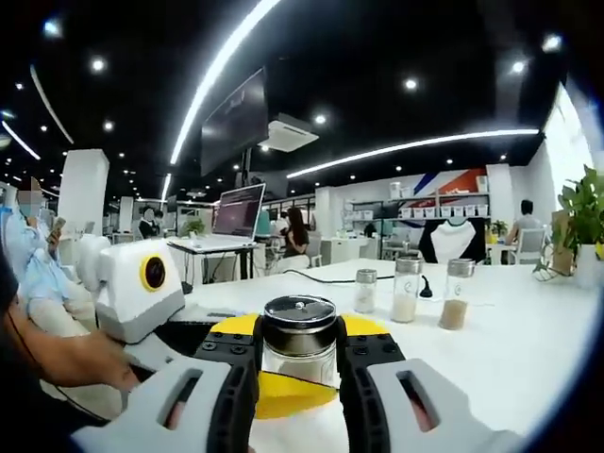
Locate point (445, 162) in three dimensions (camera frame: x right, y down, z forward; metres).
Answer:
(3.716, -1.628, 3.902)

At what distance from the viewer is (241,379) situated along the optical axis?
51 mm

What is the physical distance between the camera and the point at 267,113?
0.623 m

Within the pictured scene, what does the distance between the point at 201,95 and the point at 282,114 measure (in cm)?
127.1

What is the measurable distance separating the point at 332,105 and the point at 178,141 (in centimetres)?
277.8

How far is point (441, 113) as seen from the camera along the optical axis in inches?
92.30

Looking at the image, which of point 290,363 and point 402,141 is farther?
point 402,141

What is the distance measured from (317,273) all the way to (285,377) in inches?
28.96

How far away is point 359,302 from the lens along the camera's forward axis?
38.3 cm

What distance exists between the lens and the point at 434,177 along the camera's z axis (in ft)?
14.014

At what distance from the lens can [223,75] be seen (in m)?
1.836

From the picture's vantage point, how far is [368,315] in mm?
361

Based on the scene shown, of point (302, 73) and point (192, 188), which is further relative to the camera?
point (192, 188)

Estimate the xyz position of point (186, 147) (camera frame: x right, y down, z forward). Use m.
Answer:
(-2.441, -1.696, 3.548)

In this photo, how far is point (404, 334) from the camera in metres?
0.265

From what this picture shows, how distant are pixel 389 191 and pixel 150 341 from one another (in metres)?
5.796

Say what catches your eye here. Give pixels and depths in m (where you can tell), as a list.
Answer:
- table (528,363)
- metal lid (299,314): 0.104 m

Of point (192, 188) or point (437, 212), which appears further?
point (192, 188)
